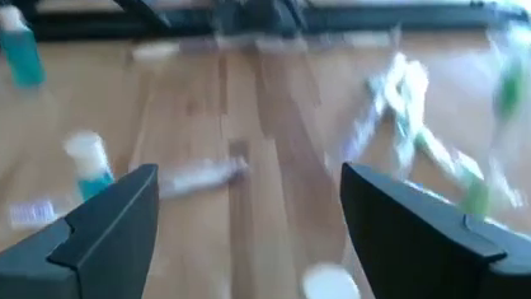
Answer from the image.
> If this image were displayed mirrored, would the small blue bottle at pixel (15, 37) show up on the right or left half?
right
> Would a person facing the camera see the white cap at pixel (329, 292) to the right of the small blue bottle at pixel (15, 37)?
no
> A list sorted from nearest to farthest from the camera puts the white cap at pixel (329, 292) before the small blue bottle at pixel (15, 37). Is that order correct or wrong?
correct
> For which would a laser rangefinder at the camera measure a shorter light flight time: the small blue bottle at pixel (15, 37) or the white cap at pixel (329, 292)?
the white cap
